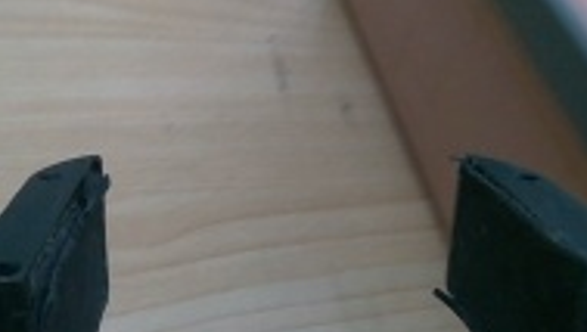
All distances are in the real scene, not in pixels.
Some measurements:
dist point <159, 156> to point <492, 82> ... 10.2 centimetres
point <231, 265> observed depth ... 19.5 centimetres
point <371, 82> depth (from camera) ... 25.6 centimetres
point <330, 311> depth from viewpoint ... 19.2 centimetres
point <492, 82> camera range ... 18.4 centimetres
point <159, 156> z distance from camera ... 21.6 centimetres
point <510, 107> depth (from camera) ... 17.7 centimetres
